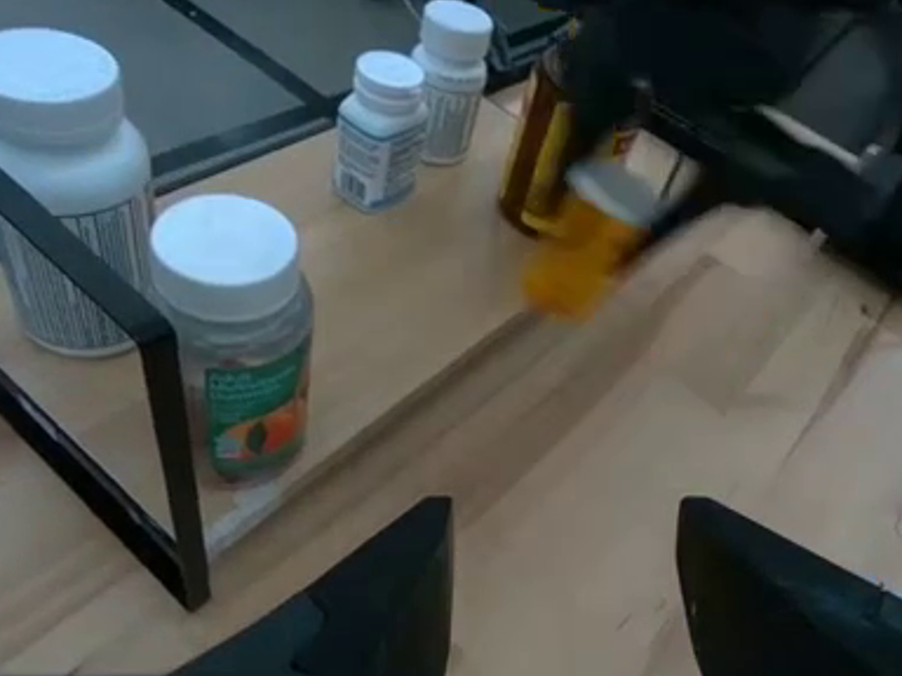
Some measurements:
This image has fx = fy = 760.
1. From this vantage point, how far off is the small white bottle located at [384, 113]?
roughly 43.1 centimetres
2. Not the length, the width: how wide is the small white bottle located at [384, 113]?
roughly 4.8 centimetres
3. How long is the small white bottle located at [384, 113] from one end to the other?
roughly 8.9 centimetres
